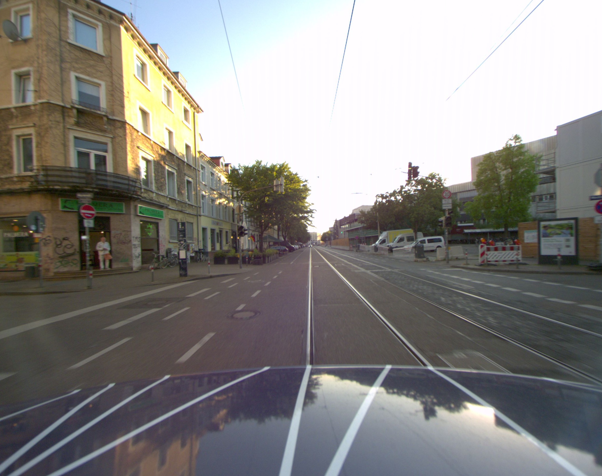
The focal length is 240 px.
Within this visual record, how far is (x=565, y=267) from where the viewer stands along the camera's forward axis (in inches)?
434

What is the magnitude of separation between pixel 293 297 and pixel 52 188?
41.8 ft

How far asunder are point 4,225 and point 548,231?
28393mm

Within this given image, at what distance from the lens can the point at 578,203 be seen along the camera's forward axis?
1436 cm

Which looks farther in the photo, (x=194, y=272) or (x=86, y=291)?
(x=194, y=272)

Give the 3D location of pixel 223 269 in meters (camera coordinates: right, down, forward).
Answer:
(-5.39, 2.24, 16.77)

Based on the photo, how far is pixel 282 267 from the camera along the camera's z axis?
17893 mm

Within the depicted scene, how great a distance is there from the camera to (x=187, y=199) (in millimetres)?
21532

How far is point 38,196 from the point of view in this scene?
12.3 metres

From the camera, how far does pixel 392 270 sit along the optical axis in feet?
43.2

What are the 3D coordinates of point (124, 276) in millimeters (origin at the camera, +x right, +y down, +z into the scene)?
(-9676, 2138, 13268)

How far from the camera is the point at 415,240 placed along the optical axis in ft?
95.8

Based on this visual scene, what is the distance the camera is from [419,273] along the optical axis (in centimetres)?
1162

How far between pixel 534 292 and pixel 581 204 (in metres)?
13.5

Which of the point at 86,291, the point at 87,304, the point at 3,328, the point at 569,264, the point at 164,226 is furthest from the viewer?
the point at 164,226

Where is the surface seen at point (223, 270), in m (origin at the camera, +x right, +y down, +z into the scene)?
(-5.13, 2.22, 15.91)

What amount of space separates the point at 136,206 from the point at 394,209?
32539mm

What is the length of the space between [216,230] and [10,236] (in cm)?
1525

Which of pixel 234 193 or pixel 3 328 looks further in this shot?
pixel 234 193

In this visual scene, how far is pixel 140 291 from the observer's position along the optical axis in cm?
976

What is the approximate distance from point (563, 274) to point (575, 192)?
9533 mm

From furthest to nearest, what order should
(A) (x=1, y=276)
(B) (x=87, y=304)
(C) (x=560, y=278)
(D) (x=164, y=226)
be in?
(D) (x=164, y=226), (A) (x=1, y=276), (C) (x=560, y=278), (B) (x=87, y=304)
